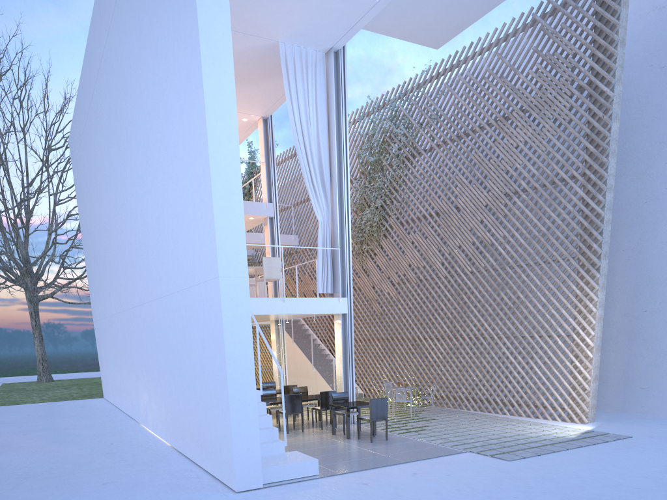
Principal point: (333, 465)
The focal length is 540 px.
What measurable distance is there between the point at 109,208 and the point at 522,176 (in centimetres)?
528

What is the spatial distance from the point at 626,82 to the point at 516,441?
13.9 ft

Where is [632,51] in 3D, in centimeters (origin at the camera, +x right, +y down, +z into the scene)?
(315, -436, 564)

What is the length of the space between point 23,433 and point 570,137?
7429 mm

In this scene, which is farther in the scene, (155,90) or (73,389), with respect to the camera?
(73,389)

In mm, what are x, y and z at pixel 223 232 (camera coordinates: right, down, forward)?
(-669, -1411, 3248)

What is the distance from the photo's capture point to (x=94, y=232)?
7.87 meters

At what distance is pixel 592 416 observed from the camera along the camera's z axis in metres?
5.72

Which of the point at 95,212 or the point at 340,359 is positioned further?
the point at 95,212

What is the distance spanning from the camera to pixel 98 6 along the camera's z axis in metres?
5.29

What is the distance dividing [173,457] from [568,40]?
5.50 m

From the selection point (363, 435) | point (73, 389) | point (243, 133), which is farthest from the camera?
point (73, 389)

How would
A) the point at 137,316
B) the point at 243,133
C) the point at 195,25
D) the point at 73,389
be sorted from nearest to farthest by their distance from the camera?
1. the point at 195,25
2. the point at 137,316
3. the point at 243,133
4. the point at 73,389

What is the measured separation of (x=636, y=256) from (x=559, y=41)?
7.42 ft

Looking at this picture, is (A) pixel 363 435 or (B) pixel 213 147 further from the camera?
(A) pixel 363 435

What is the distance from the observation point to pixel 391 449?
4.75m

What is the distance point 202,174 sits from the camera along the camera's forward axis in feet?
10.7

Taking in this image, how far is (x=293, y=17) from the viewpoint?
4714mm

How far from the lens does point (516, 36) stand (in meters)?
5.61

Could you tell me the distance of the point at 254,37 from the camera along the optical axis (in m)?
5.01

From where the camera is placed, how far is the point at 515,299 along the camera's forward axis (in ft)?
19.9

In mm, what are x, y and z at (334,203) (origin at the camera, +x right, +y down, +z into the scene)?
(10, -2744, 5611)

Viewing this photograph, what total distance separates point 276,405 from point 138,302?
1839 millimetres
